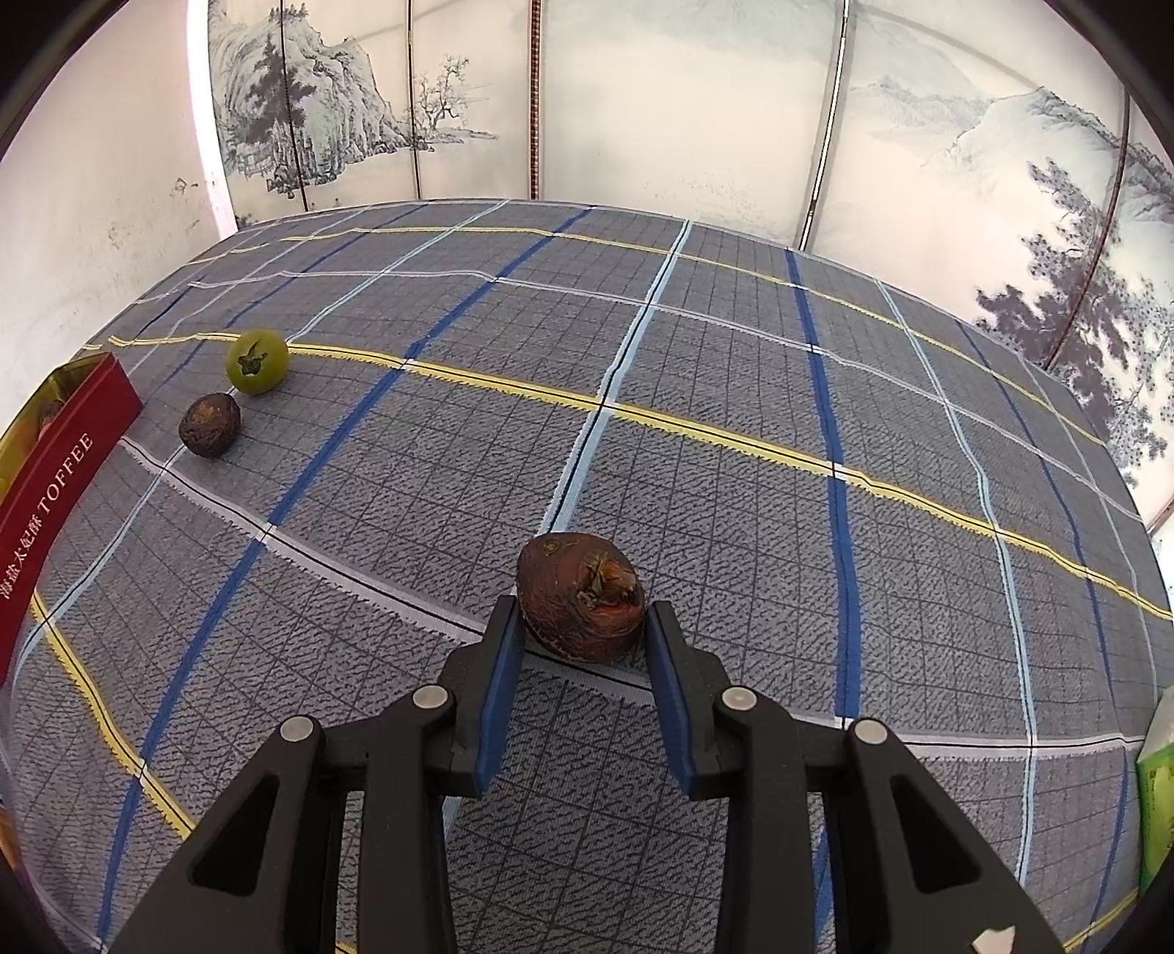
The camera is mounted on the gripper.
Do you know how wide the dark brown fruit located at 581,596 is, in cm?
3.3cm
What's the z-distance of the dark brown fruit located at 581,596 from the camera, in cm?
10.8cm
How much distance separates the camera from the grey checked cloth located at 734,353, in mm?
230mm
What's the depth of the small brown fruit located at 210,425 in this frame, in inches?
6.2in
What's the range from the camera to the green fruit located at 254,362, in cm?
18.0cm
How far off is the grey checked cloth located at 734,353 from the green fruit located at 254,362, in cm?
25.8cm
